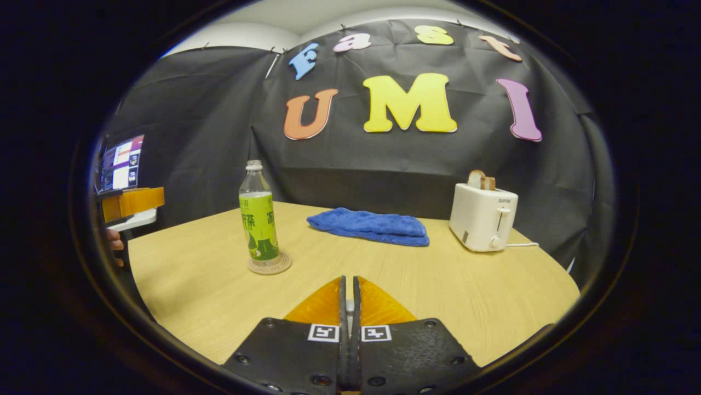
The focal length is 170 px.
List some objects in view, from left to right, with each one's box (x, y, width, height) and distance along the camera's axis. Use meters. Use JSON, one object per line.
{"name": "green tea bottle", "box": [239, 160, 52, 114], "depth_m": 0.250}
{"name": "round wooden coaster", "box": [248, 252, 44, 23], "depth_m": 0.302}
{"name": "orange letter U", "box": [284, 89, 54, 51], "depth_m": 0.769}
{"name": "blue towel", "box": [307, 208, 122, 38], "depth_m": 0.445}
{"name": "yellow letter M", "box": [363, 73, 94, 59], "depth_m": 0.482}
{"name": "white toaster", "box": [450, 183, 68, 69], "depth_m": 0.310}

